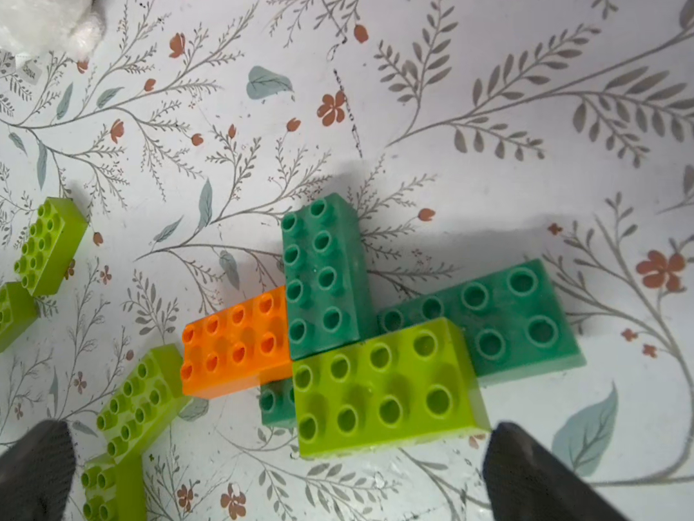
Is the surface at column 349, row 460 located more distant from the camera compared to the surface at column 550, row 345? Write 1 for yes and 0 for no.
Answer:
1
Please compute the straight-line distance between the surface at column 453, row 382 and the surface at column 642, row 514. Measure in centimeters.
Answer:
8.1 centimeters
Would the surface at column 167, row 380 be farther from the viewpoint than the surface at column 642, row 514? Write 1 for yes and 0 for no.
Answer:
1
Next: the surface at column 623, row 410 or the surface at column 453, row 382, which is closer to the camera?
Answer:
the surface at column 453, row 382
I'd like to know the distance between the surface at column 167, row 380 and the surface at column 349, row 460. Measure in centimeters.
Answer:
10.9 centimeters
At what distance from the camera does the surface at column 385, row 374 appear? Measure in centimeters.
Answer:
15.9 centimeters
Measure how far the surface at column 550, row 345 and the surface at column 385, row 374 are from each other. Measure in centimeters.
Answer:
5.3 centimeters
